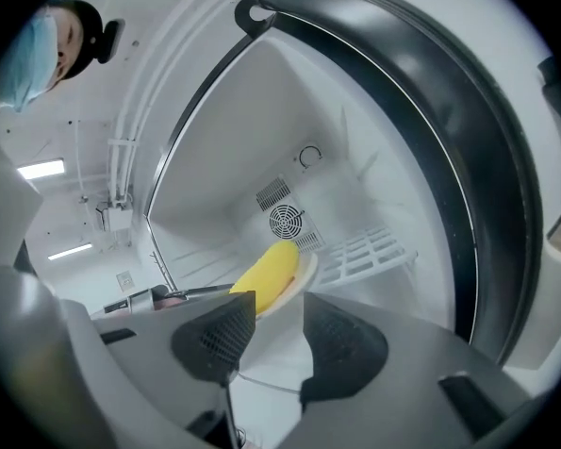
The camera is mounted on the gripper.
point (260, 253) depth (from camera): 387 millimetres
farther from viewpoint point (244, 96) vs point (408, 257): point (244, 96)
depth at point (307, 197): 300 millimetres
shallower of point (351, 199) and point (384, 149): point (384, 149)
